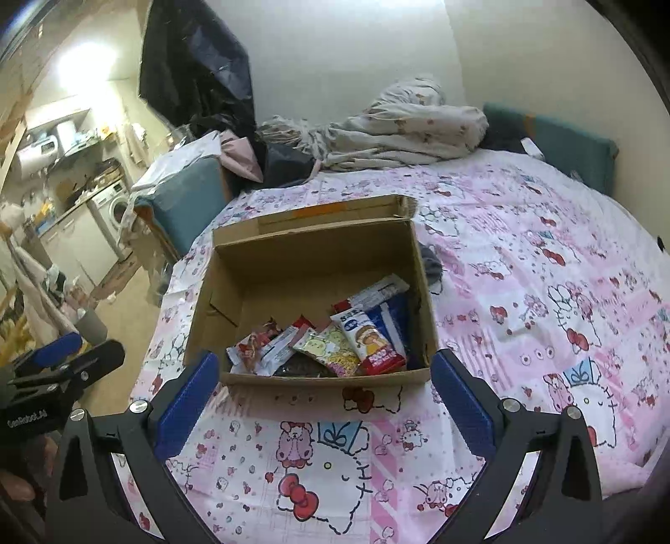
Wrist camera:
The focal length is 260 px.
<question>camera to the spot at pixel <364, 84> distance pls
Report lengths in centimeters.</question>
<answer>129.0</answer>
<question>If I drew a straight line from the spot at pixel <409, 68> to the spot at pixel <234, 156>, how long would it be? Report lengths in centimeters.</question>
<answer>128.1</answer>
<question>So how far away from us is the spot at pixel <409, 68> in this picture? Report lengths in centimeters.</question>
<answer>119.1</answer>
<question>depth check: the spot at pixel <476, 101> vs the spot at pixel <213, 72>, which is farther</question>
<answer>spot at pixel <476, 101></answer>
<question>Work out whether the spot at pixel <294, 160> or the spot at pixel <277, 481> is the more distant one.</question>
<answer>spot at pixel <294, 160></answer>
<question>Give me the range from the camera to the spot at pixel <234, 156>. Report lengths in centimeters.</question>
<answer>94.5</answer>
